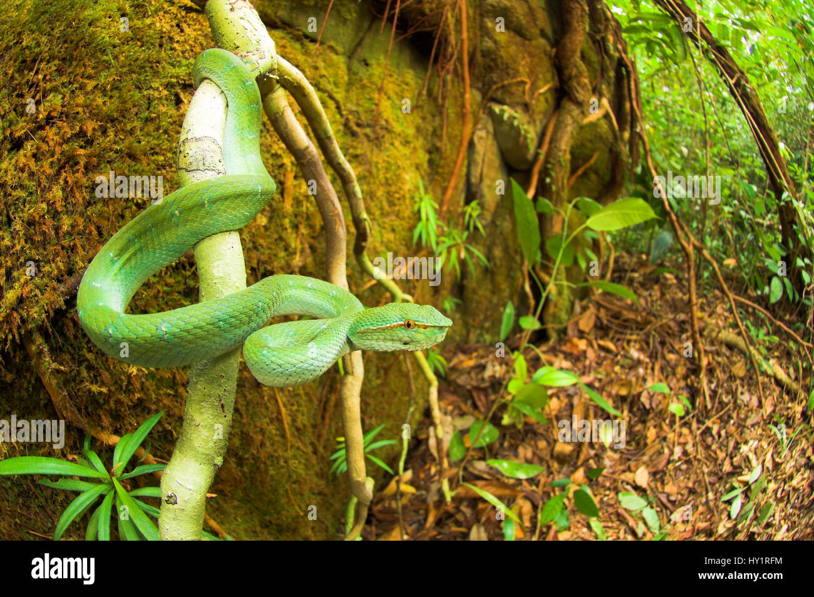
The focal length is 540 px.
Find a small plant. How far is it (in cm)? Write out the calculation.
Location: (367, 449)
Endpoints: (328, 471), (395, 440)
Apparent size = sqrt((395 - 328)^2 + (471 - 440)^2) = 74 px
Real size ≈ 7.1 cm
Distance from the camera = focal length * real size / apparent size = 540 * 7.1 / 74 = 51.8 cm
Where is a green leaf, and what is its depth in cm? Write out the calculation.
Location: (526, 223)
Endpoints: (513, 178), (534, 263)
Apparent size = sqrt((534 - 513)^2 + (263 - 178)^2) = 88 px
Real size ≈ 9.3 cm
Distance from the camera = focal length * real size / apparent size = 540 * 9.3 / 88 = 57.1 cm
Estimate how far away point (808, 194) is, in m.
0.378
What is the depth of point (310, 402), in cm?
51.8
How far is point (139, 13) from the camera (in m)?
0.427
